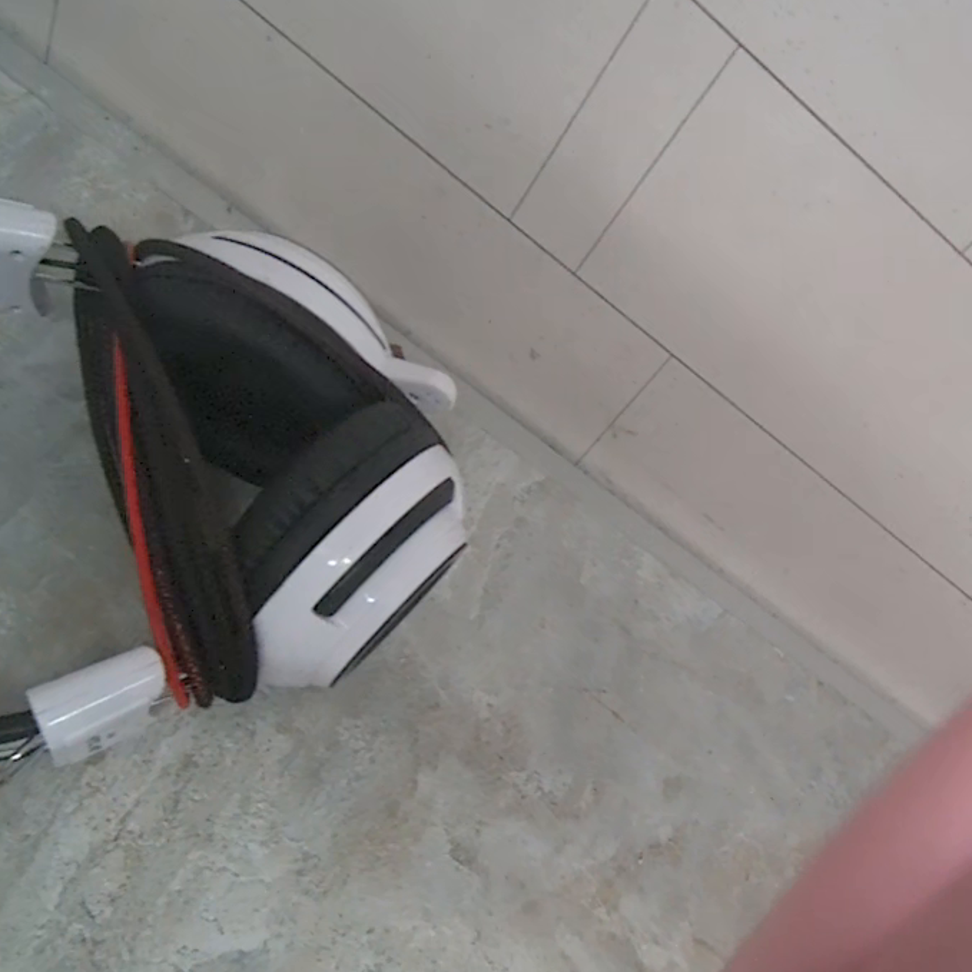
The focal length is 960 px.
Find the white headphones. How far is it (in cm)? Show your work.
Position in the image: (248, 377)
Opposite edges: (35, 208), (35, 747)
Size in pixels = 747 - 208 = 539 px
Real size: about 15.5 cm
Depth = focal length * real size / size in pixels = 960 * 15.5 / 539 = 27.6 cm
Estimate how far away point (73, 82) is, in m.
0.45
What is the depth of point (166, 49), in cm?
43.5
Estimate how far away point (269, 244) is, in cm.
32.5
